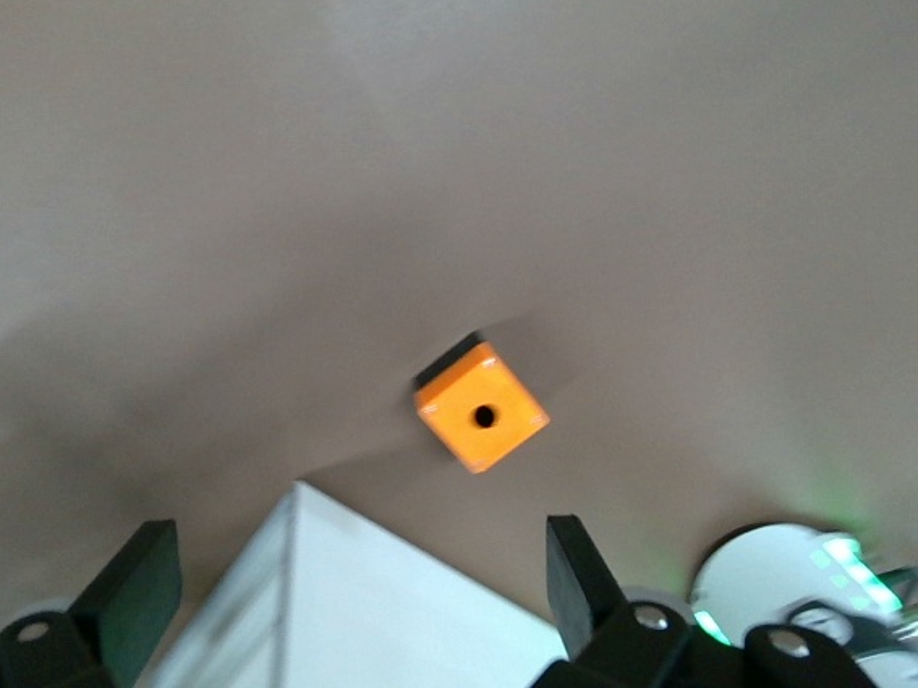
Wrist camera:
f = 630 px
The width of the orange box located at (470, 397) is 7.7 centimetres.
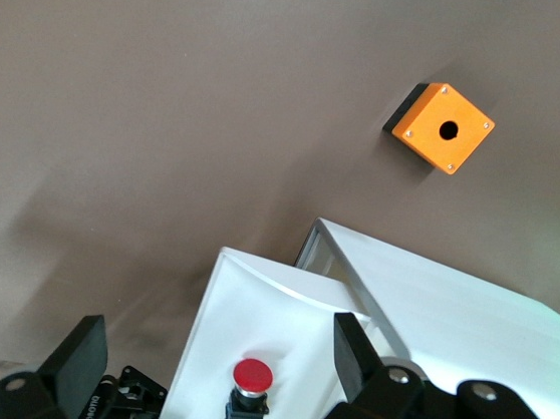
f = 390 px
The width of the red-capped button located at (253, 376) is 3.5 centimetres.
